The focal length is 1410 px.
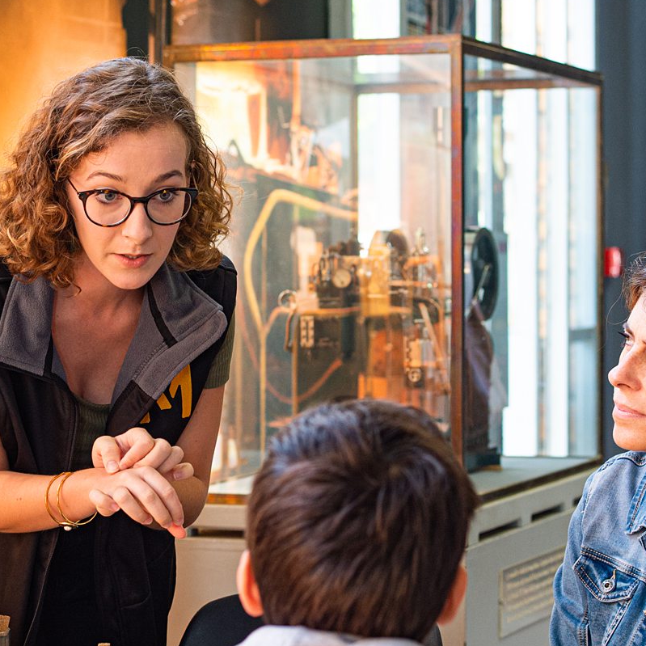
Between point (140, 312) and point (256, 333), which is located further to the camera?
point (256, 333)

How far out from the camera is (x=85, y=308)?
235cm

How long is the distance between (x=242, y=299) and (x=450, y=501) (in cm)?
299

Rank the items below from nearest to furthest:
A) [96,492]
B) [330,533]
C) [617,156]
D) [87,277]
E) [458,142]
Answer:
[330,533], [96,492], [87,277], [458,142], [617,156]

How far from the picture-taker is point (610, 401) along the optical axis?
22.6 feet

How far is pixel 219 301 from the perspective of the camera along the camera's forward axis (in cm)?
246

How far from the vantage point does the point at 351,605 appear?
1140 mm

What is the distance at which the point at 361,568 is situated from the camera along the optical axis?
1.14 meters

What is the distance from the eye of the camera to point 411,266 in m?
4.10

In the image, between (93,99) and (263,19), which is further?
(263,19)

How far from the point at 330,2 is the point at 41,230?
11.4 ft

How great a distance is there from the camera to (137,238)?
214cm

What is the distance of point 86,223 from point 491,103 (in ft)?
7.73

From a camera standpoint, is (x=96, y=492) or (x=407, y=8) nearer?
(x=96, y=492)

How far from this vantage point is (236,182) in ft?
13.4

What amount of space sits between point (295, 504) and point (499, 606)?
3.04 metres

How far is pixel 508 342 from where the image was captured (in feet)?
15.0

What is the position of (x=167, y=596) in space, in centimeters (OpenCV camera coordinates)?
(-26, 46, 237)

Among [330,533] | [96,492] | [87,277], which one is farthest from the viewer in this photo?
[87,277]

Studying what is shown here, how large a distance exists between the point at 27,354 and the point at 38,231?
0.65ft

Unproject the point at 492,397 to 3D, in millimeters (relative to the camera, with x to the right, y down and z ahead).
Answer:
(521, 229, 4356)

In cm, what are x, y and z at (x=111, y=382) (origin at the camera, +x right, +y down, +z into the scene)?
(-35, 10, 232)

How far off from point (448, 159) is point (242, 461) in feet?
3.40
